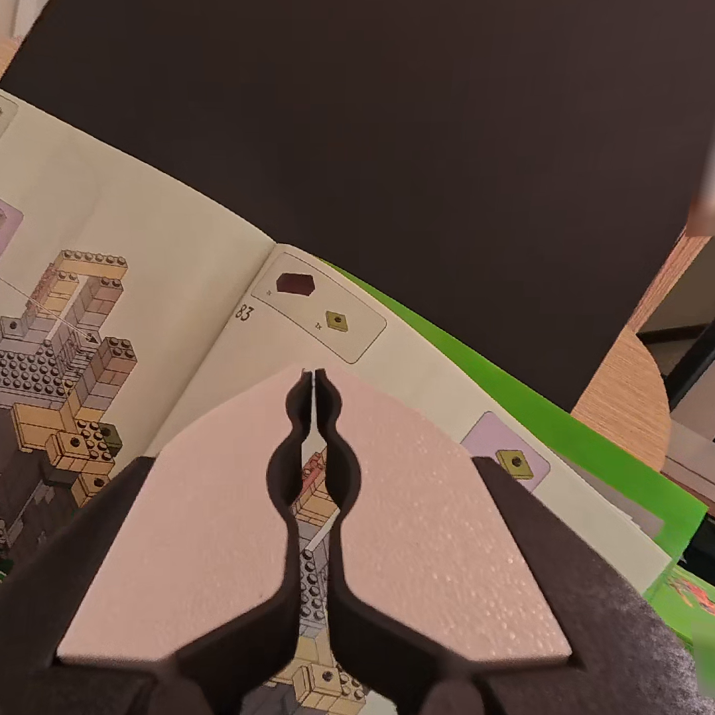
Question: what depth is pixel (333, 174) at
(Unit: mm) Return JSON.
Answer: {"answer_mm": 221}

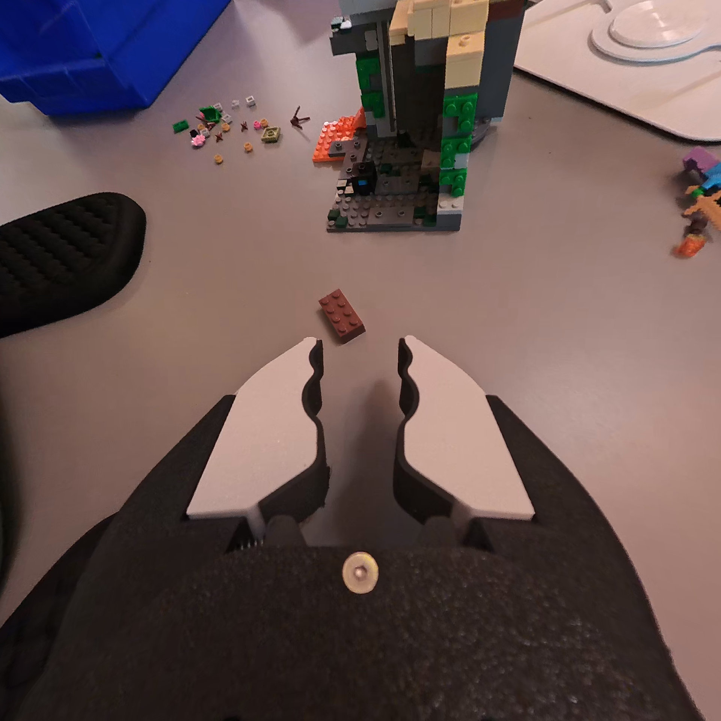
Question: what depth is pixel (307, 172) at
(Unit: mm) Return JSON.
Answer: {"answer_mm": 263}

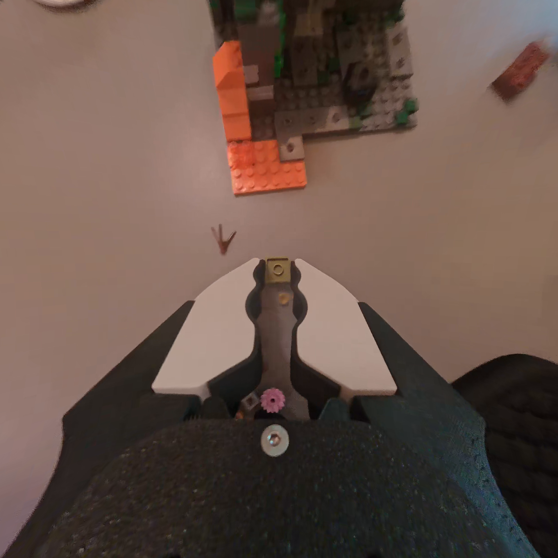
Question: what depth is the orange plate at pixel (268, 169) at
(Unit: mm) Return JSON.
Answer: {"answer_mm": 154}

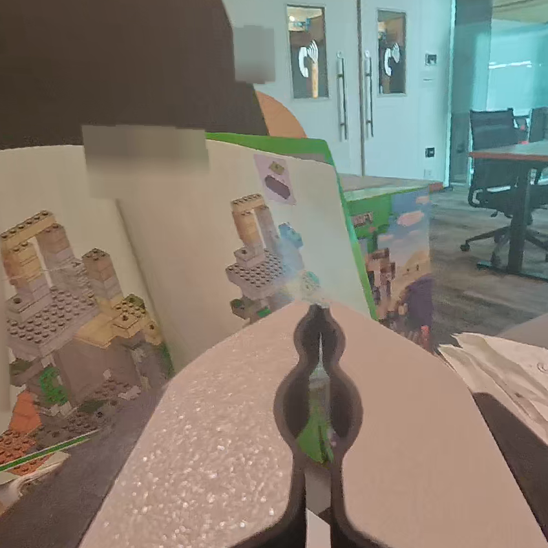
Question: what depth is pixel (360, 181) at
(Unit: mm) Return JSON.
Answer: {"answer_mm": 1013}

